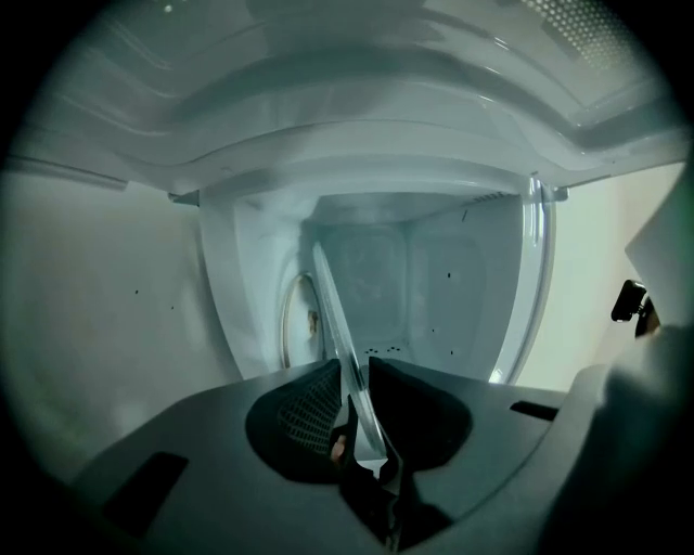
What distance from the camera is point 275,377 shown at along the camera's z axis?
69 millimetres

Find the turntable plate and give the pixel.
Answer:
(349, 359)

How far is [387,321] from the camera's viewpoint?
31.0 cm
